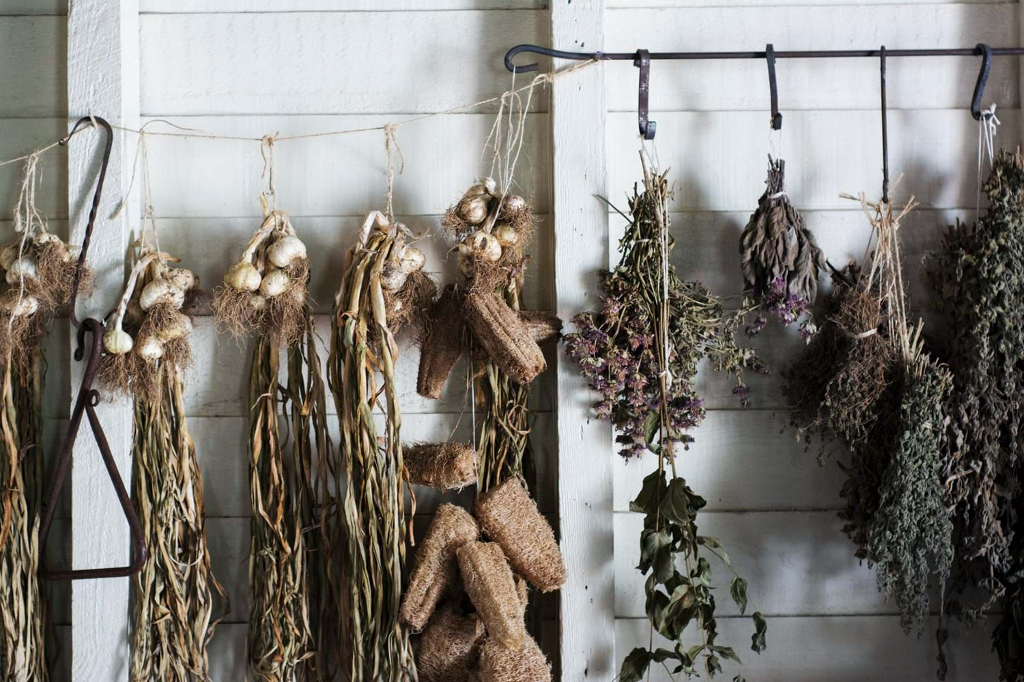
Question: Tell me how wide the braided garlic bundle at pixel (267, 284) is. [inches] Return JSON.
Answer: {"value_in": 4.1}

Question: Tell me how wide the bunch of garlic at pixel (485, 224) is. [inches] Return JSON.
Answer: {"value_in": 4.8}

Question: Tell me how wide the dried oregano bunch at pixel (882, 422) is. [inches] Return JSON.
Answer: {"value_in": 7.1}

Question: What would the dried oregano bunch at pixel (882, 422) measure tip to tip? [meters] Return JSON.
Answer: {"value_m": 0.551}

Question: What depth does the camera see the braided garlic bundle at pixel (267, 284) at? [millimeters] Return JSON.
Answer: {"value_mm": 1210}

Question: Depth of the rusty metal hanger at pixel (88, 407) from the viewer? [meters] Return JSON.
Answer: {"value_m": 1.236}

